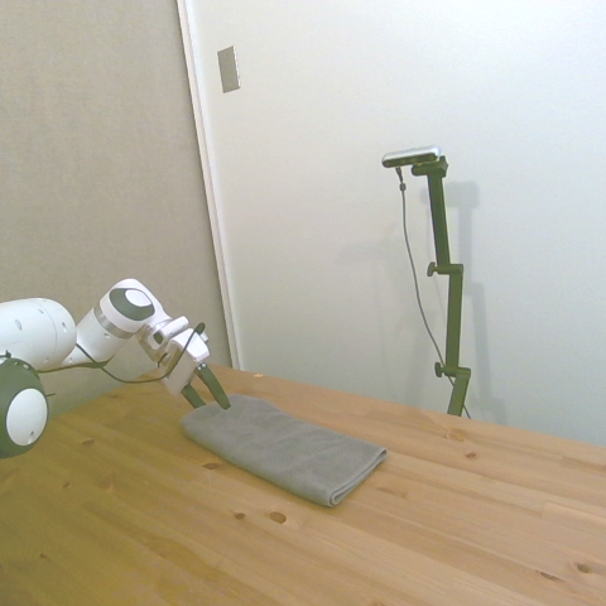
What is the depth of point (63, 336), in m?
0.771
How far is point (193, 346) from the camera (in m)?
0.963
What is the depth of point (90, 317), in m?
0.969
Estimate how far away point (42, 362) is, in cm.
75.5
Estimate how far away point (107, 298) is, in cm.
95.3
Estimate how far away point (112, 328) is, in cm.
95.4
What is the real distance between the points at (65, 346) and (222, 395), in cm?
32.8
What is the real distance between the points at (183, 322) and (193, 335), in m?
0.038
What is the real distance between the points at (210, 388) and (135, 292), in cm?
24.2
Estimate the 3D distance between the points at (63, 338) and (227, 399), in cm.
35.0
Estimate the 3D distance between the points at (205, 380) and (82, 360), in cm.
23.8
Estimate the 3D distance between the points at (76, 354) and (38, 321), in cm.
21.6
